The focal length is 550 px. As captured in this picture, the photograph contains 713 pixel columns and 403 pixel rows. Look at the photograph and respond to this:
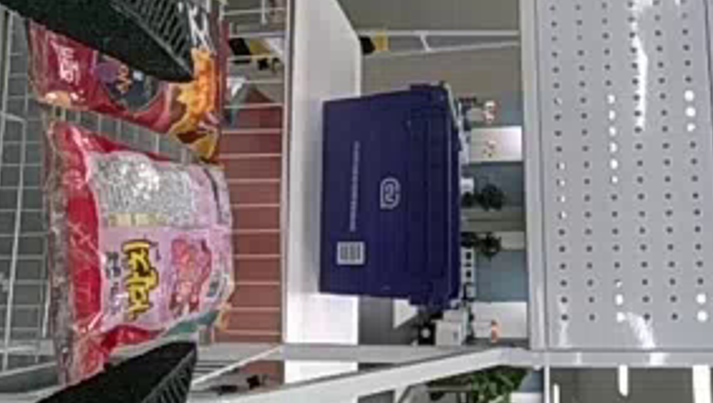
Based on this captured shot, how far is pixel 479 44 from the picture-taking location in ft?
6.701

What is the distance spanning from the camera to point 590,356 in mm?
468

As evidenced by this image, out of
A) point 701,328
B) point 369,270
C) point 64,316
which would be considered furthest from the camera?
point 369,270

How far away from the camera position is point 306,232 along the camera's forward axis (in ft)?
4.233

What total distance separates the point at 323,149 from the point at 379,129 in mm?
152

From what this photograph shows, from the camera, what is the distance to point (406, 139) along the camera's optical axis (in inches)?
53.01

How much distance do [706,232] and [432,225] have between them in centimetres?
83.9

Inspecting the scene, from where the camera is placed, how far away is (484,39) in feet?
6.474

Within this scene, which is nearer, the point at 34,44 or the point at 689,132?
the point at 34,44

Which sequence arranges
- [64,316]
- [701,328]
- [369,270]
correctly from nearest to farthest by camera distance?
1. [64,316]
2. [701,328]
3. [369,270]

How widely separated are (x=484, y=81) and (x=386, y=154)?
4.764ft

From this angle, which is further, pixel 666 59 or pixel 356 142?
pixel 356 142

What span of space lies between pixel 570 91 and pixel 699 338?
0.255m

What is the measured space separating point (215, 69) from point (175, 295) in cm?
22.6

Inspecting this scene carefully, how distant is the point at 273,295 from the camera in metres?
1.867

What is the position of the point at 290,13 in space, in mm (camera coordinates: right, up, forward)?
(-143, 419, 1246)

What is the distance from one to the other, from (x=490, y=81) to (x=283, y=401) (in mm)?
2493

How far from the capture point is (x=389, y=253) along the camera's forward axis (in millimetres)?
1318

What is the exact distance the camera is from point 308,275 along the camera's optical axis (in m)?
1.293

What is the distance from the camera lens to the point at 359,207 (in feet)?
4.461

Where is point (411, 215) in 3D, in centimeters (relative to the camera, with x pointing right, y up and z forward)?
(13.6, -3.4, 131.4)

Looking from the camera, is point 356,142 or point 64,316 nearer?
point 64,316

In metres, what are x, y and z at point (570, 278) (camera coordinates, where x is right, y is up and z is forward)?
(0.197, -0.071, 0.485)
